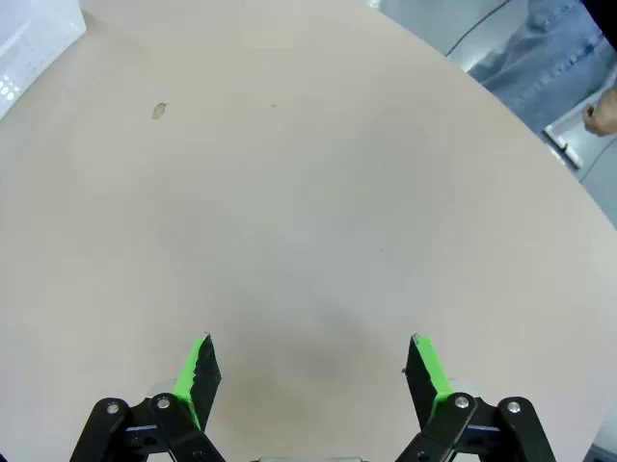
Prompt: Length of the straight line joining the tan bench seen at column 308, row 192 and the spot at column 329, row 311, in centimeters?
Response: 9.1

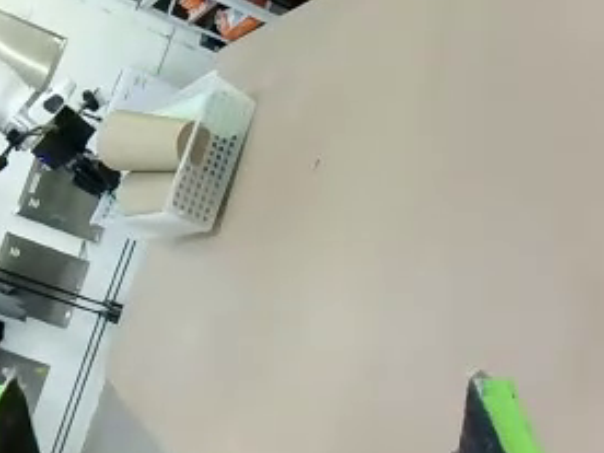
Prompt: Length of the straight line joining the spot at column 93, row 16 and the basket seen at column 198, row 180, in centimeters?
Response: 356.5

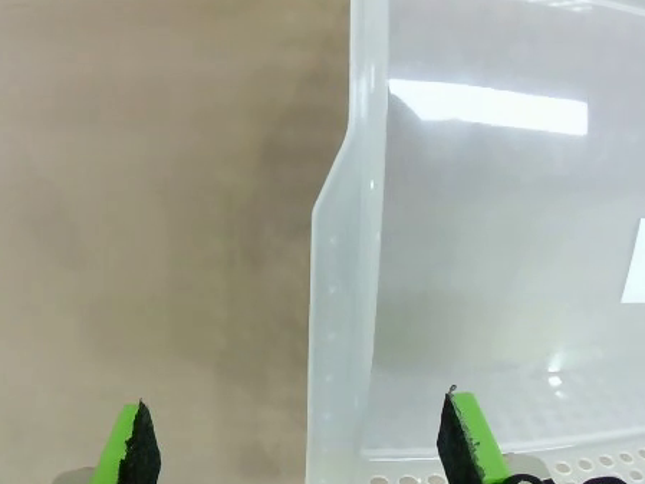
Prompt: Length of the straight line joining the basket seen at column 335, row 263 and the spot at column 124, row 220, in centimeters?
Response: 10.0

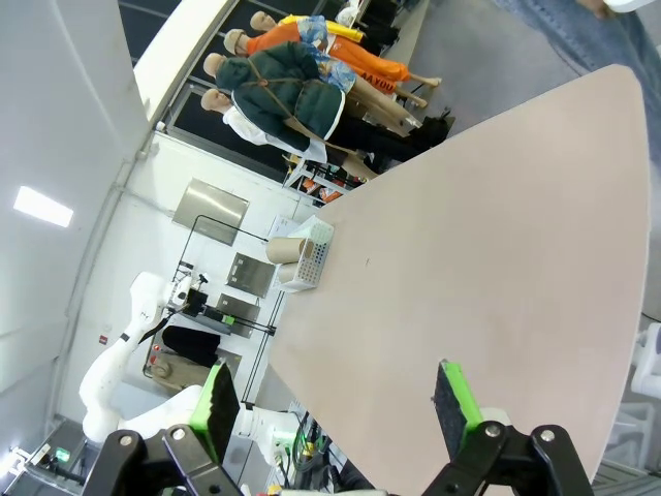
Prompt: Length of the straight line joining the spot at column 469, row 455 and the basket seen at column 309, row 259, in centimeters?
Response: 98.9

